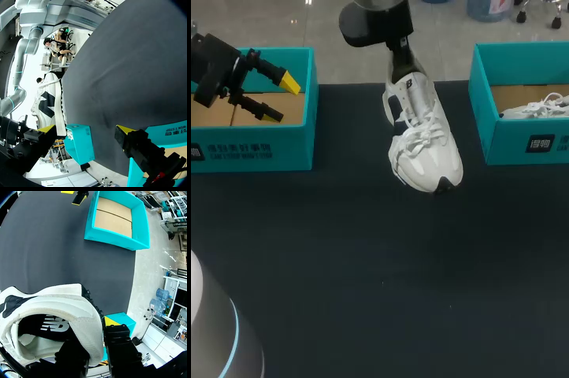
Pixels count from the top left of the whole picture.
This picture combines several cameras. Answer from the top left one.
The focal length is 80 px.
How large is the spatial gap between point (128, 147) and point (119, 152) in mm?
378

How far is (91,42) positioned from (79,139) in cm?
69.3

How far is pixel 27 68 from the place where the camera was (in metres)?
2.652

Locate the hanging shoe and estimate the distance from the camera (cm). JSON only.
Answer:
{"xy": [50, 103], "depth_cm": 25.0}

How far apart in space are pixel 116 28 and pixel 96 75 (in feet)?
1.040

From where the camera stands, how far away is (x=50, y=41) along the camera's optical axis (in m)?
2.368

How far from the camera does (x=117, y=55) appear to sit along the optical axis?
1.162ft

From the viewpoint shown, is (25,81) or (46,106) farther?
(25,81)

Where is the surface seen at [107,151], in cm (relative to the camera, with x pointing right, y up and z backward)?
(9.5, -34.6, -40.6)

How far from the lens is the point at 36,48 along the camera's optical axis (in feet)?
1.413

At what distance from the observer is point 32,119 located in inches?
92.76

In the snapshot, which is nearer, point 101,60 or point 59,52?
point 101,60

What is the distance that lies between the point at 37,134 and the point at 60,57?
3128 mm

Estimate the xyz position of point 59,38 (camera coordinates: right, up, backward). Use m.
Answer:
(-1.378, 2.344, -2.702)

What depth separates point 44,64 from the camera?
9.602 ft

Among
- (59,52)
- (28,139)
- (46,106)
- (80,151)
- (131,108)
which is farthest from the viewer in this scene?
(59,52)

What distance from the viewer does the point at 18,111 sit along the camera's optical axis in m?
2.085

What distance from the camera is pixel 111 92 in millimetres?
401
